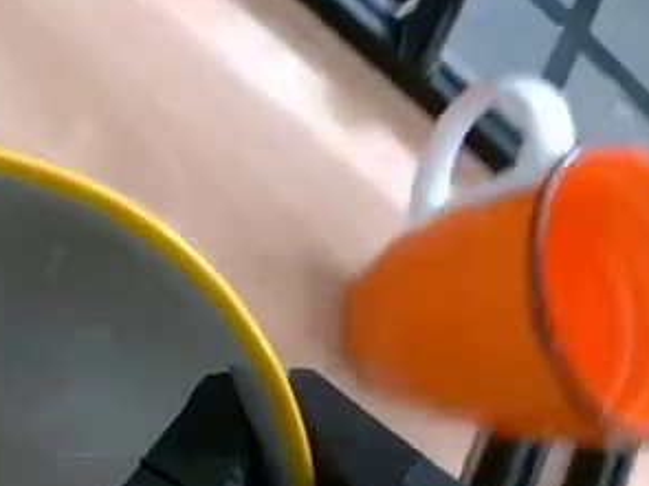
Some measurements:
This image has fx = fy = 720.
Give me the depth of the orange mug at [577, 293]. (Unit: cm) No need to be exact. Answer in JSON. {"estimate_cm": 26}
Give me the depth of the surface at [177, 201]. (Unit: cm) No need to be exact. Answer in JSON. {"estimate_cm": 26}
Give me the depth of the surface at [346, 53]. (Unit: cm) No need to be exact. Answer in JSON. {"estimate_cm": 38}
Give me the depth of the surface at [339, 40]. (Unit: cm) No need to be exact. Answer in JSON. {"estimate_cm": 38}
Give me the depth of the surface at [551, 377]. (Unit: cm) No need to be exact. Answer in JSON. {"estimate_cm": 20}
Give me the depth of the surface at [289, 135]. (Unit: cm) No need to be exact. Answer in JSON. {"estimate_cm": 29}
